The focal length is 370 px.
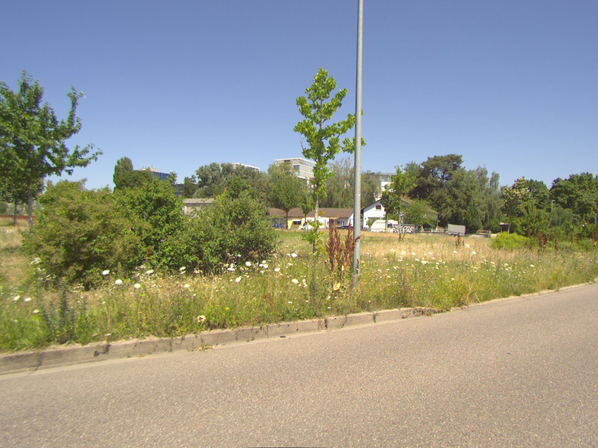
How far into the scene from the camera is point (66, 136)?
12.4 m

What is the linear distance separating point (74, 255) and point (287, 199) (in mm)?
44093

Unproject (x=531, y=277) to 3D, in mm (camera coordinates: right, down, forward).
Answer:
(6345, 1418, 10249)

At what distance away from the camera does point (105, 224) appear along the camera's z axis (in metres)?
6.95

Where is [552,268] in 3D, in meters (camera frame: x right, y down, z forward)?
(7.47, 1.27, 11.09)

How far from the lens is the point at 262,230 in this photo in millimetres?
8396

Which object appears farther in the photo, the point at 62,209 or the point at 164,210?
the point at 164,210

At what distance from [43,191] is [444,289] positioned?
9.18 meters

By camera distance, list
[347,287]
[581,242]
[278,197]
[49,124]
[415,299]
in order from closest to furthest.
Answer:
[347,287]
[415,299]
[49,124]
[581,242]
[278,197]

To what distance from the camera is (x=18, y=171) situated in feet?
36.3

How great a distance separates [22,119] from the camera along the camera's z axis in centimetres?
1094

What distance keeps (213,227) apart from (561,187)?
6557cm

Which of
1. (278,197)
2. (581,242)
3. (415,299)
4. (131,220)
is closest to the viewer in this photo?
(415,299)

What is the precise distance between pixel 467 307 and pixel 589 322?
1.89 meters

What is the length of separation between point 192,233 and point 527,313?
262 inches

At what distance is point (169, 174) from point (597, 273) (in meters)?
14.2

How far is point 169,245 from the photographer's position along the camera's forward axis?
294 inches

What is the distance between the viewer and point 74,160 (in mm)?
11398

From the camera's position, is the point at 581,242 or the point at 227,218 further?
the point at 581,242

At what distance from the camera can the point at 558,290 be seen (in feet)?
31.9

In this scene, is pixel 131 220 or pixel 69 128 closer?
pixel 131 220

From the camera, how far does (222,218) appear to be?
27.7ft

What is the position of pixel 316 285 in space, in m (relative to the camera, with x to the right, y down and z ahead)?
(0.28, 0.95, 5.95)
